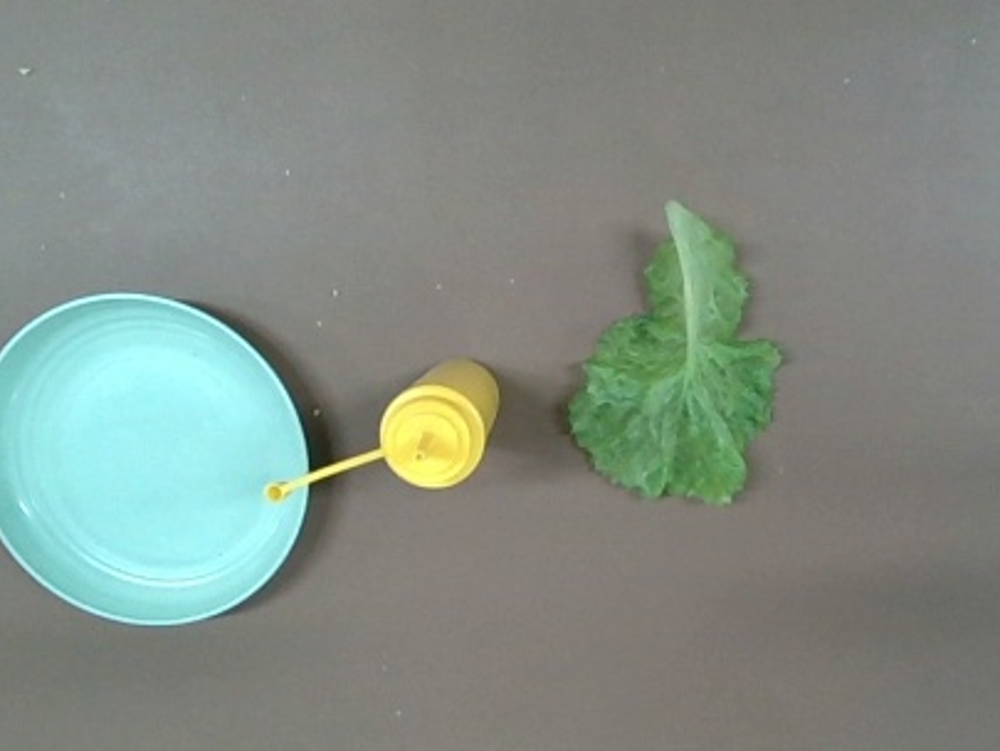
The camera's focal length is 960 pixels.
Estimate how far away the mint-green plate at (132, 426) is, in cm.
58.0
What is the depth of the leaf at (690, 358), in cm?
55.3
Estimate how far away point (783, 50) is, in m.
0.53
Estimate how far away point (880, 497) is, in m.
0.58
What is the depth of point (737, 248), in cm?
55.1
